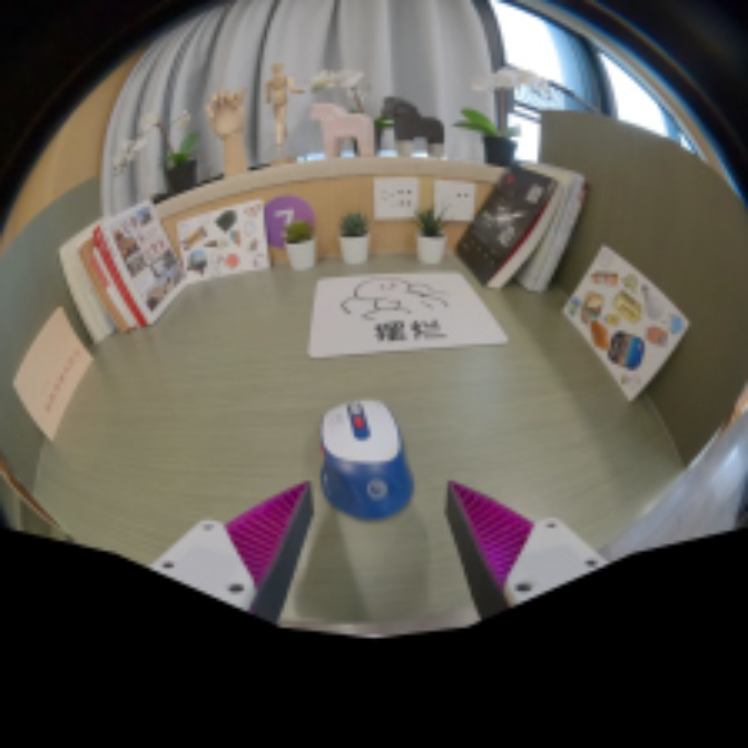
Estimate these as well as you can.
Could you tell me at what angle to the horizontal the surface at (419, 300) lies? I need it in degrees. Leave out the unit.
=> 2
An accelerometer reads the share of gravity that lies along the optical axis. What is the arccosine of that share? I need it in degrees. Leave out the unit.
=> 45
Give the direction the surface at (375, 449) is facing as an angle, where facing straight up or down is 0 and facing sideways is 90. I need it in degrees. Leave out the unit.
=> 8
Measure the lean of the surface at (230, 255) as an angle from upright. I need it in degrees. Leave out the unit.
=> 11
